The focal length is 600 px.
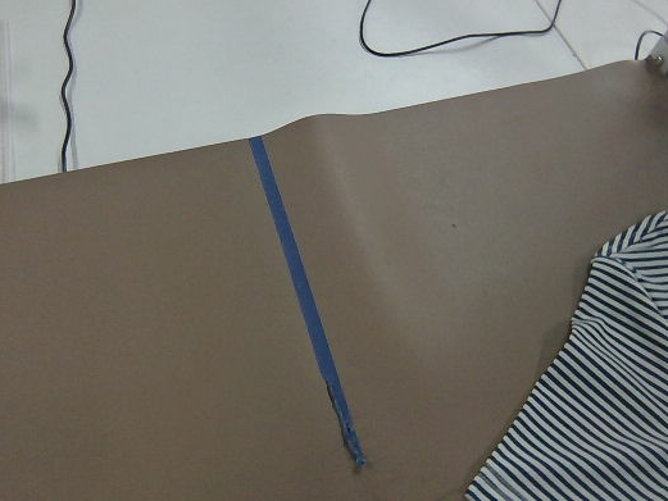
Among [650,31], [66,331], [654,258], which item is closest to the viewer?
[66,331]

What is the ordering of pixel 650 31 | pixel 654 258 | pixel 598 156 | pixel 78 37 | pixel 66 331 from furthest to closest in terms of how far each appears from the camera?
pixel 650 31 > pixel 78 37 > pixel 598 156 > pixel 654 258 > pixel 66 331

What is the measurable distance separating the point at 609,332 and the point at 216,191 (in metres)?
0.292

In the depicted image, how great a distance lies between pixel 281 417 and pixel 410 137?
242 mm

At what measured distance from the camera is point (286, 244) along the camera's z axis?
0.420 metres

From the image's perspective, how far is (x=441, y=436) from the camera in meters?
0.364

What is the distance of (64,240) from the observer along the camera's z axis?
0.408 metres

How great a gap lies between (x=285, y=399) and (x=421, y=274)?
127 millimetres

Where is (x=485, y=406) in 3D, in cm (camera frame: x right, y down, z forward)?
(9.4, 9.8, 37.6)

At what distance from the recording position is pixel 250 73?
0.641 meters

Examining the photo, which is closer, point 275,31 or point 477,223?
point 477,223

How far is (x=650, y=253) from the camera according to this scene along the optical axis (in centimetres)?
43.8

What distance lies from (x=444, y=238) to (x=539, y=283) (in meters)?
0.073

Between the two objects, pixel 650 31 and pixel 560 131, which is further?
pixel 650 31

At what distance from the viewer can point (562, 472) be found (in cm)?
35.7

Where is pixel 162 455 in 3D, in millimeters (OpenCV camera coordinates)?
(-99, 118, 345)

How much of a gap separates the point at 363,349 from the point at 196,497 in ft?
0.433

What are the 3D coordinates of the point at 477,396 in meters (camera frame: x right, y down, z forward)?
(0.090, 0.092, 0.378)

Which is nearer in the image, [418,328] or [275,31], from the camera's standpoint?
[418,328]

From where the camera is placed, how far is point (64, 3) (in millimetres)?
670

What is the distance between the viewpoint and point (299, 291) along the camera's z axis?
403mm

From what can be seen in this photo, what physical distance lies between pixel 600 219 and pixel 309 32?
0.395m

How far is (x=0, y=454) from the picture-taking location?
0.339 metres
